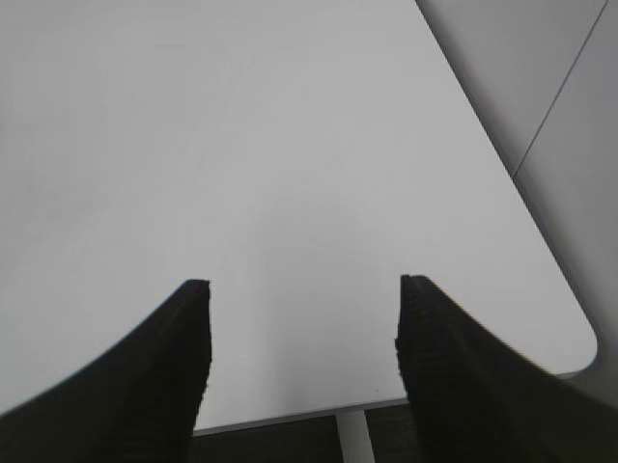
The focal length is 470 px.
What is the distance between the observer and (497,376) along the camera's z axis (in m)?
0.07

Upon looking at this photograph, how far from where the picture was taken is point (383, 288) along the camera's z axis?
0.38 metres

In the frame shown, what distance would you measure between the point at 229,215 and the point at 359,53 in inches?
10.68

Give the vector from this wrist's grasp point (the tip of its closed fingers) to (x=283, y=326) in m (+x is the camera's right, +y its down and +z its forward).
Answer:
(-0.020, 0.060, 0.239)

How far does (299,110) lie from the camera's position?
0.50m

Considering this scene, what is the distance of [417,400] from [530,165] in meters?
0.40

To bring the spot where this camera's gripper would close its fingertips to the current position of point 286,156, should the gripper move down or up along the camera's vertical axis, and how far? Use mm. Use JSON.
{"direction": "up", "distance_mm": 82}

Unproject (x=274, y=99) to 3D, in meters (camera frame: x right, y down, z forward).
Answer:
(-0.039, -0.123, 0.511)

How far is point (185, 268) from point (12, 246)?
0.15 m

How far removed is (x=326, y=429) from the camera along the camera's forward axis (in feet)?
3.43

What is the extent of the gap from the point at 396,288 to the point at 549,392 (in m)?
0.31

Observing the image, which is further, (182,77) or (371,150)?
(182,77)

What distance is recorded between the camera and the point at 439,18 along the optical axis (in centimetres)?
60.2

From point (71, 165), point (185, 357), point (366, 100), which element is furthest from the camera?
point (366, 100)

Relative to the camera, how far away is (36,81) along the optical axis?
522 millimetres

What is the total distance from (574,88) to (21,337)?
0.46m

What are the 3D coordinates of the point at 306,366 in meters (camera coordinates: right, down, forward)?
(-0.003, 0.110, 0.343)

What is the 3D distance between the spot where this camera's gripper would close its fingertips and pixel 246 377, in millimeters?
239

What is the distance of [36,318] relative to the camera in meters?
0.36

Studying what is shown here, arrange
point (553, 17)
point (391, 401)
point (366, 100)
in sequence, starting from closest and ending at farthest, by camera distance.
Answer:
point (391, 401) → point (553, 17) → point (366, 100)

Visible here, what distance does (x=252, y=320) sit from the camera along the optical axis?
36.2 centimetres

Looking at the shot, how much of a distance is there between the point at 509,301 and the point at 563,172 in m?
0.12

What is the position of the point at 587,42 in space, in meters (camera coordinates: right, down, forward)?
(0.203, -0.126, 0.350)

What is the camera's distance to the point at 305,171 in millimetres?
452

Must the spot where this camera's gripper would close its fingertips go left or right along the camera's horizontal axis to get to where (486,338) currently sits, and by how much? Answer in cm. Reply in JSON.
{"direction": "right", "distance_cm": 3.3}

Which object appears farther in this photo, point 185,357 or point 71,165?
point 71,165

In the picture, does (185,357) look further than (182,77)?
No
